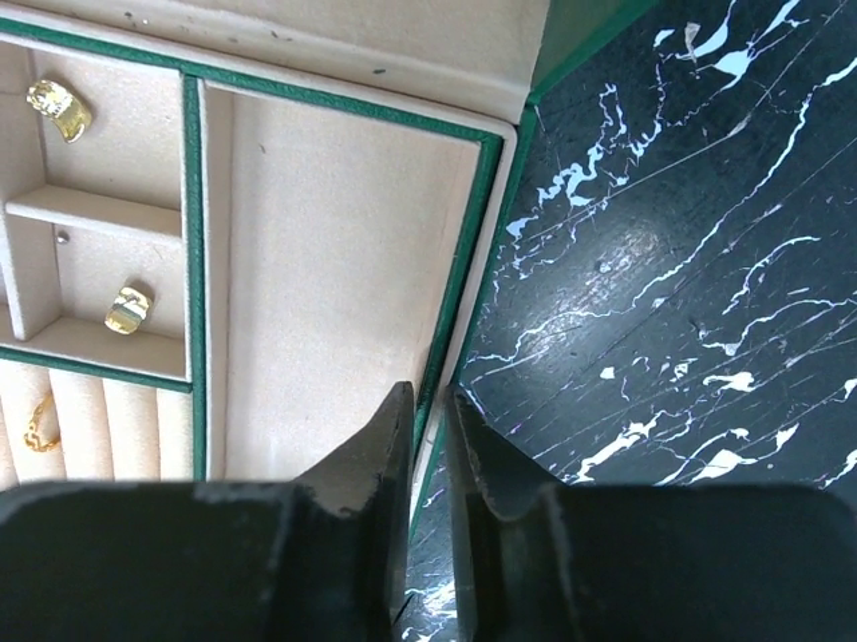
Q1. Should you shift left or right to be lined up with the gold stud at [48, 96]? Reply in plain English.
A1. The gold stud at [48, 96]? left.

Q2. Compute the depth of the gold stud at [48, 96] in camera coordinates. Reply in plain English.
A2. Depth: 0.124 m.

